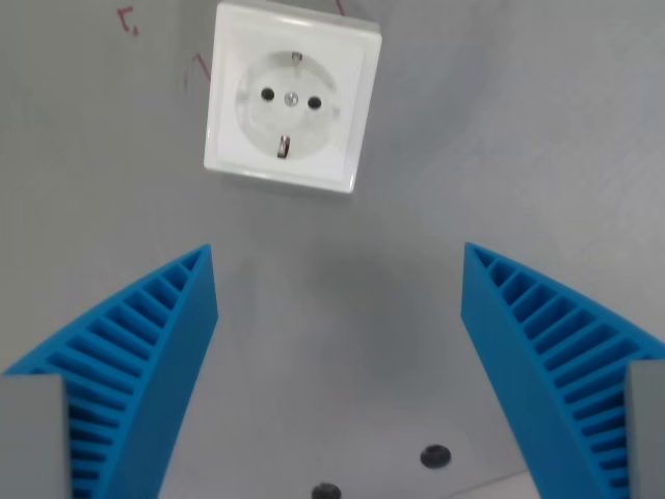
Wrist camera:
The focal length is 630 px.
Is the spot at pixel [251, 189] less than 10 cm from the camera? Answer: No.
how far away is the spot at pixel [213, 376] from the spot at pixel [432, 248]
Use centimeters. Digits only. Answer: 13.9
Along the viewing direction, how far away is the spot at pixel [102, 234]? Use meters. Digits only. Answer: 0.311
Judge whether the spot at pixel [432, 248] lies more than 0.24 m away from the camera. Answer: Yes.
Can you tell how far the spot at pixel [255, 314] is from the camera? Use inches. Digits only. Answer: 13.0
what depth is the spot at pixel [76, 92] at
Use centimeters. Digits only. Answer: 28.3
